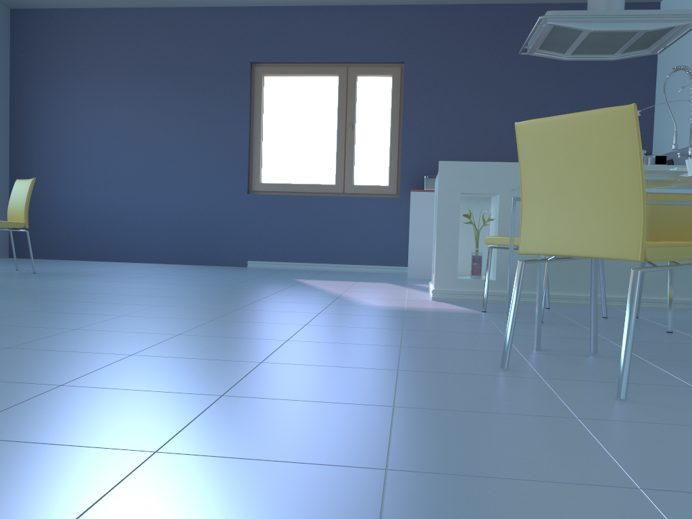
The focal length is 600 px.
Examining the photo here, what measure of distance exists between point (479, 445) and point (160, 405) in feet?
2.17

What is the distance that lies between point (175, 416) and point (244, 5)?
5324mm

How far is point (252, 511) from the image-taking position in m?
0.81

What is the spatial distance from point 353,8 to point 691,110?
304 cm

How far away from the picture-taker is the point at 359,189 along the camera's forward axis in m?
5.73

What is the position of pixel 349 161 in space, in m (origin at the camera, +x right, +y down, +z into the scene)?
(0.03, -0.93, 5.73)

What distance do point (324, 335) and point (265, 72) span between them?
4.22 m

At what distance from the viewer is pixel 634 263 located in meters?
3.33

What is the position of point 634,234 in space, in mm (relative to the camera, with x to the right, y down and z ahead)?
(694, -59, 1443)

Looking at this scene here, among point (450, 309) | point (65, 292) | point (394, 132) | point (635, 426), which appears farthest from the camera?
point (394, 132)

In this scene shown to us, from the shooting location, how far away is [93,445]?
1.03m

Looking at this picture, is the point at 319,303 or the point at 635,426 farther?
the point at 319,303

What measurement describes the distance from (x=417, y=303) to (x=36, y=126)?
4717 mm

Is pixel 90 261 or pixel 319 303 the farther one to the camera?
pixel 90 261

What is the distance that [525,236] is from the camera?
1698mm

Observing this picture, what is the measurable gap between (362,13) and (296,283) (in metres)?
2.87

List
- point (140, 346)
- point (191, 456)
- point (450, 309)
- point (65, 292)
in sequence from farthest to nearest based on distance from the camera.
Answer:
point (65, 292) → point (450, 309) → point (140, 346) → point (191, 456)

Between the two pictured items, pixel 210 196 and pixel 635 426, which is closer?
pixel 635 426

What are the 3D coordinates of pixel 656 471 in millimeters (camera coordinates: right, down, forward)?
(515, 351, 994)

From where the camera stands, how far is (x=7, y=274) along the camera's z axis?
4227mm

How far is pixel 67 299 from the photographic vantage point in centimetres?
296

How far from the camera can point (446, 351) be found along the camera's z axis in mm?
1950

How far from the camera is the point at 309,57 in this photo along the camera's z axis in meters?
5.69
